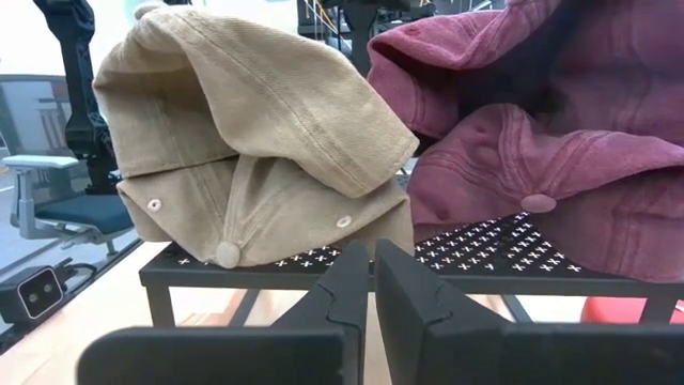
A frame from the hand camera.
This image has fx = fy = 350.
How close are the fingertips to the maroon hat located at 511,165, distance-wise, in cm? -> approximately 15.8 centimeters
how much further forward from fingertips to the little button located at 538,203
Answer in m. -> approximately 0.115 meters
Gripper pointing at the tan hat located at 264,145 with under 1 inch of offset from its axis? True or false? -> false
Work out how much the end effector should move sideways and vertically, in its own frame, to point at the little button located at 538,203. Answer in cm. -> 11.9 centimeters right, 3.0 centimeters down
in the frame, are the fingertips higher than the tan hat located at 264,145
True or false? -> false
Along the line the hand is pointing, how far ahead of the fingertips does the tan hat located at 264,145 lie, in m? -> approximately 0.090 meters
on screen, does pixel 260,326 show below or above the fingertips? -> below
